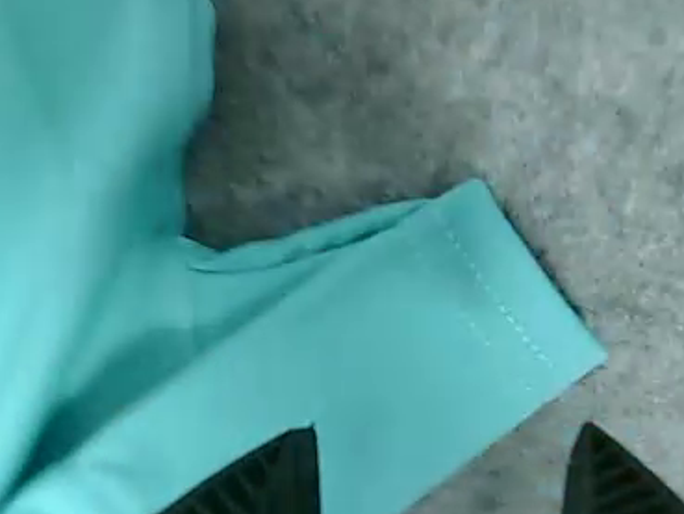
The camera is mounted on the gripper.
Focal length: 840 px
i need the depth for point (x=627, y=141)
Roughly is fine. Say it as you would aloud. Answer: one hundred sixty-nine millimetres
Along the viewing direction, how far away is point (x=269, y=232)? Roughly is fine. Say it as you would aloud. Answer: one hundred eighty millimetres
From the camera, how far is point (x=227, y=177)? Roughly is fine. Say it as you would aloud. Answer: one hundred seventy-nine millimetres
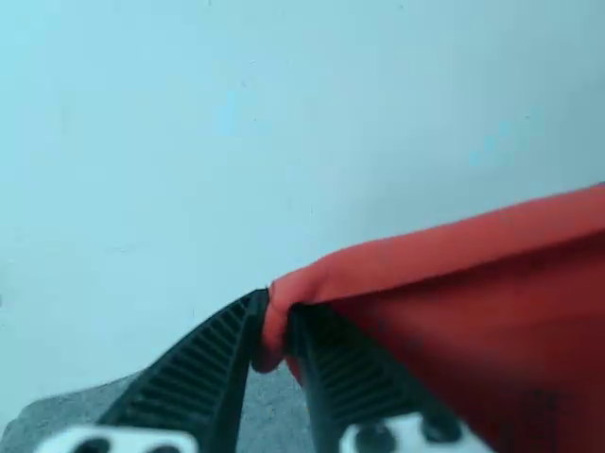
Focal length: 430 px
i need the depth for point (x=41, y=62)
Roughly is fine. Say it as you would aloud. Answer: four hundred nine millimetres
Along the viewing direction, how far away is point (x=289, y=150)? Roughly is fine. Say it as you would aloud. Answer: four hundred seventy-two millimetres
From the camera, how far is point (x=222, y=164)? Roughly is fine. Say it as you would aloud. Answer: four hundred sixty-five millimetres
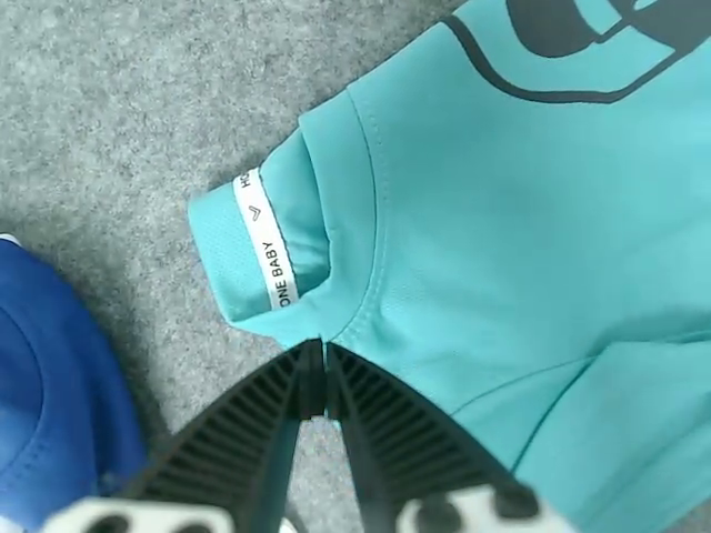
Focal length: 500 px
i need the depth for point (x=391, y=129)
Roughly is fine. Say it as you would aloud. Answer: one hundred seventy-nine millimetres
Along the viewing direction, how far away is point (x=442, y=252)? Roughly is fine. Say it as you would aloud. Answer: one hundred eighty-five millimetres
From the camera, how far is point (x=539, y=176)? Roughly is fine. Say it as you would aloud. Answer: one hundred eighty-five millimetres
